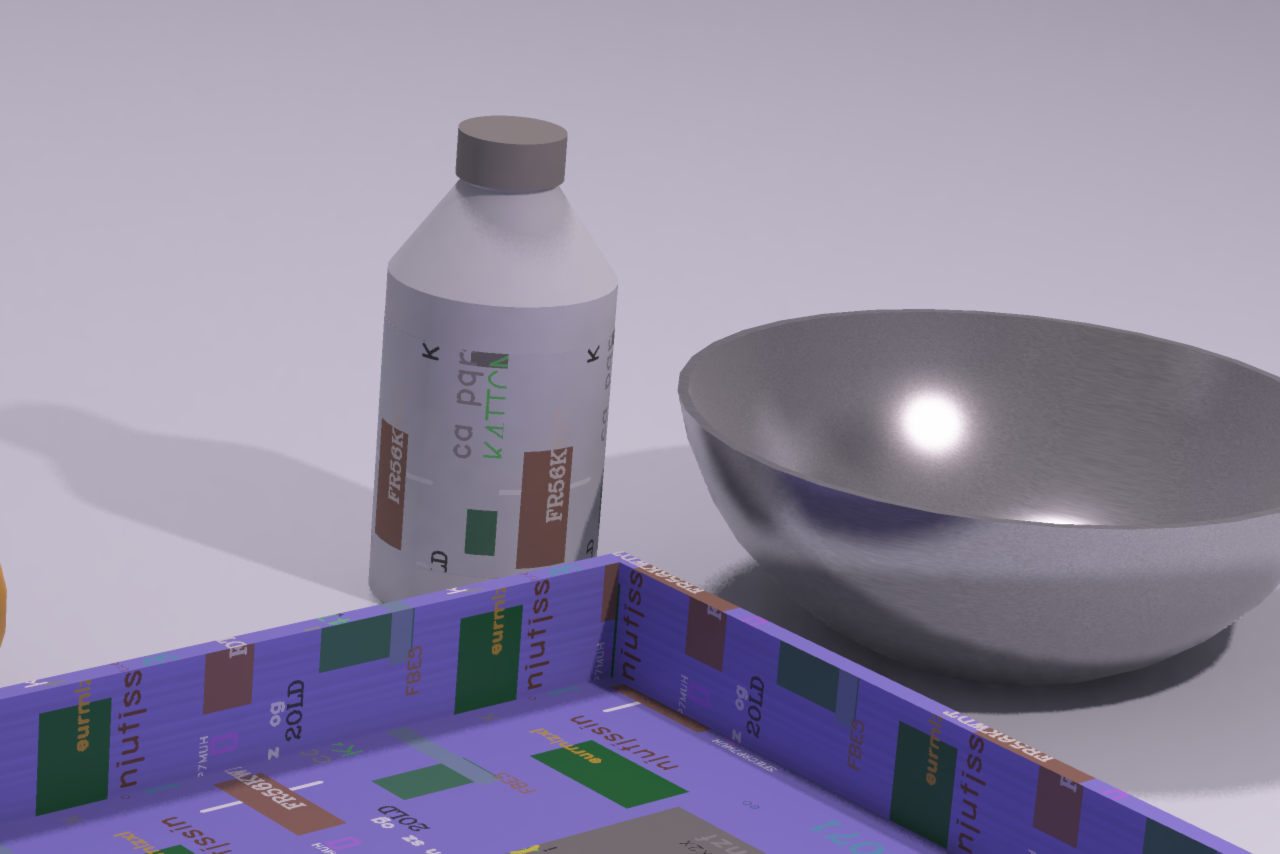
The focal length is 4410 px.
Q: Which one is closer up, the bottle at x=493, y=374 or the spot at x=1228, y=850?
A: spot at x=1228, y=850
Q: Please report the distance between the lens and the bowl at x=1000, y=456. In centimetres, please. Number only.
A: 130.6
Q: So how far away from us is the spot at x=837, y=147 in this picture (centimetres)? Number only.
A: 174.1
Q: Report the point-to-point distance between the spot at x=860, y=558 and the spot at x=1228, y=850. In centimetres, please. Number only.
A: 17.2
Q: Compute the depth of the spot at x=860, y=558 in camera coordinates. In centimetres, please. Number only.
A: 115.8
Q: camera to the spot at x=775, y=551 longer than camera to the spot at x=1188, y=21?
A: no
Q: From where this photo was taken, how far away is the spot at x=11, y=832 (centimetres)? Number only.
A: 105.5
